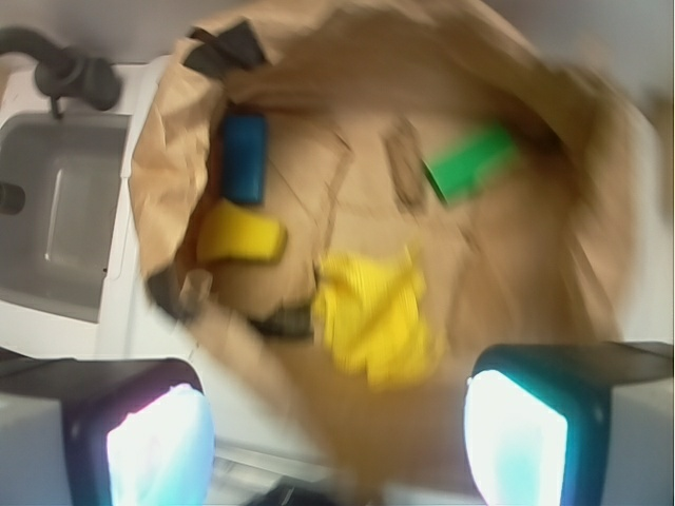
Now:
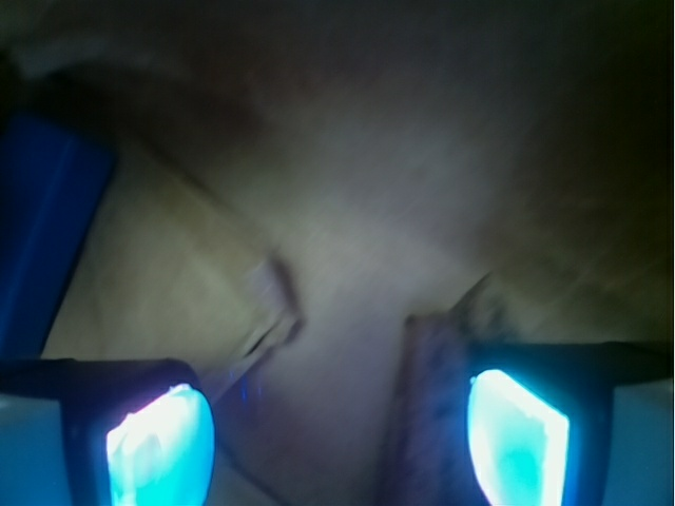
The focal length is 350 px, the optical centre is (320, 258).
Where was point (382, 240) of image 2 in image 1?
[368, 118]
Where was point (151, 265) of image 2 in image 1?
[296, 154]
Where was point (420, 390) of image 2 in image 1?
[394, 153]
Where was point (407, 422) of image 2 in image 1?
[394, 162]
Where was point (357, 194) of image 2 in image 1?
[355, 107]
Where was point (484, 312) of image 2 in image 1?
[404, 126]
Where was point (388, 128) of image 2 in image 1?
[360, 83]
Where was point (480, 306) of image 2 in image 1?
[403, 125]
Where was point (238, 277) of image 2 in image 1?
[328, 146]
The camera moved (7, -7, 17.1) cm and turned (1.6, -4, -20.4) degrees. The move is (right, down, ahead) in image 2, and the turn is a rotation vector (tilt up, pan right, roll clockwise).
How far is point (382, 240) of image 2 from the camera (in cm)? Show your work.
Match in image 1: (368, 118)
Lens distortion: small
Without the rotation = (368, 118) rotated by (-1.6, 4, 20.4) degrees = (437, 157)
Disparity in y = 157 - 240 = -83 px
Pixels from centre = 157 - 258 = -101 px
Depth = (focal length * move down - pixels from centre * move ahead) / disparity = (350 * (-7) - (-101) * 17.1) / (-83) = (-2450 - (-1727.1)) / (-83) = -722.9 / (-83) = 8.7 cm
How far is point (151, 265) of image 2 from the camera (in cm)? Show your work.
Match in image 1: (296, 154)
Lens distortion: small
Without the rotation = (296, 154) rotated by (-1.6, 4, 20.4) degrees = (356, 167)
Disparity in x = 356 - 151 = 205 px
Pixels from centre = 356 - 320 = 36 px
Depth = (focal length * move right - pixels from centre * move ahead) / disparity = (350 * 7 - 36 * 17.1) / 205 = (2450 - 615.6) / 205 = 1834.4 / 205 = 8.9 cm
